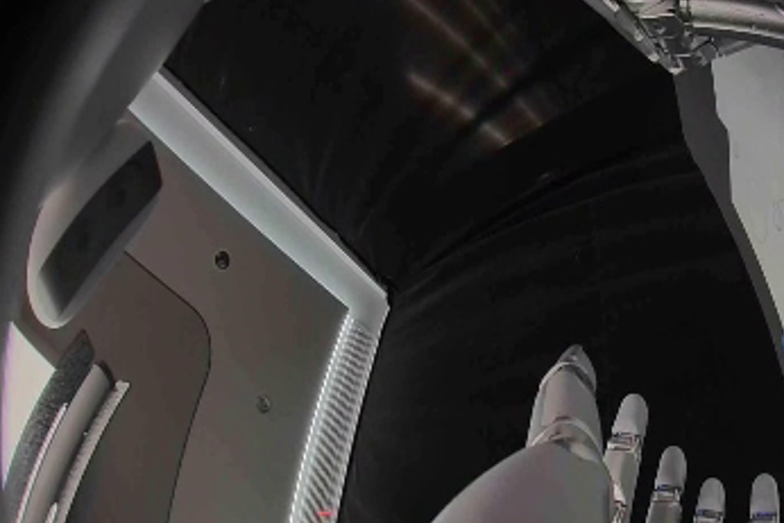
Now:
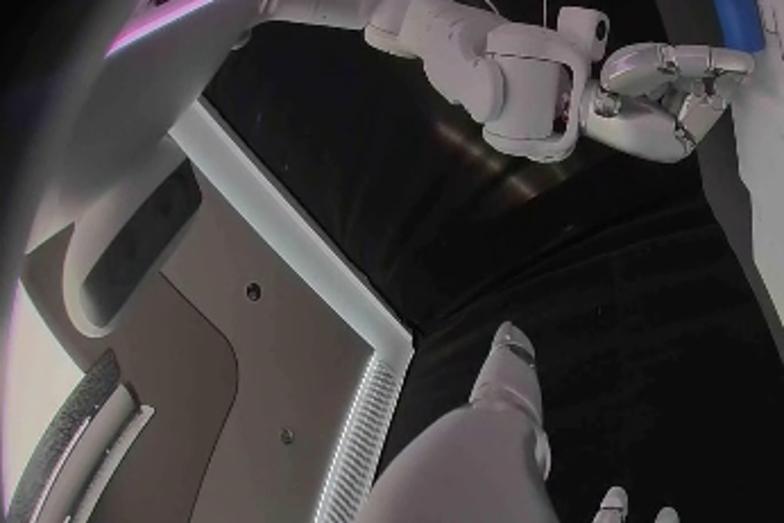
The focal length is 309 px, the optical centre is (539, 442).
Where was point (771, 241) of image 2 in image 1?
[747, 177]
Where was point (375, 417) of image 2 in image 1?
[352, 376]
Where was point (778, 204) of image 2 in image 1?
[754, 140]
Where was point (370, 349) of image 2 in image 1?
[344, 309]
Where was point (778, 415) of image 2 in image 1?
[756, 358]
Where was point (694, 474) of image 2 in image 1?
[673, 415]
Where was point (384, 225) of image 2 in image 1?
[354, 180]
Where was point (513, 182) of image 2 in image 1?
[486, 129]
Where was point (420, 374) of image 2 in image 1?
[396, 331]
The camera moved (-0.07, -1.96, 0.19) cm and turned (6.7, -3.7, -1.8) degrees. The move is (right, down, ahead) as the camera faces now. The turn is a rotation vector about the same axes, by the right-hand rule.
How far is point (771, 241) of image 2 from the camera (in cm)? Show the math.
In image 1: (747, 177)
Lens distortion: too large to triangulate
Depth by eye ~ 24.3 cm
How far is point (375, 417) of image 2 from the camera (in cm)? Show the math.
In image 1: (352, 376)
Lens distortion: too large to triangulate
Depth by eye ~ 157.8 cm
